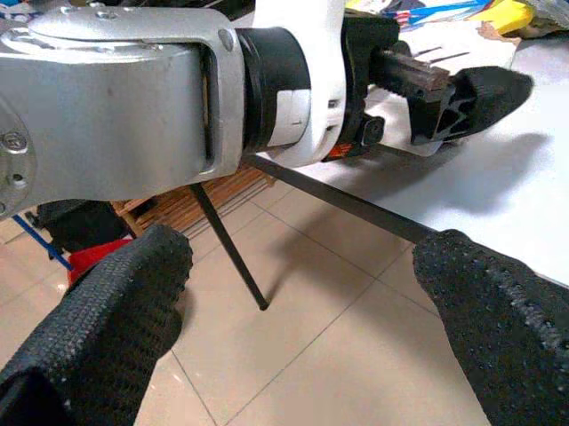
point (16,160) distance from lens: 4 in
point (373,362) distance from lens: 33 in
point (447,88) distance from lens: 6 in
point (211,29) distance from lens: 4 in
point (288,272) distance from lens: 41 in
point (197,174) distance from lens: 5 in
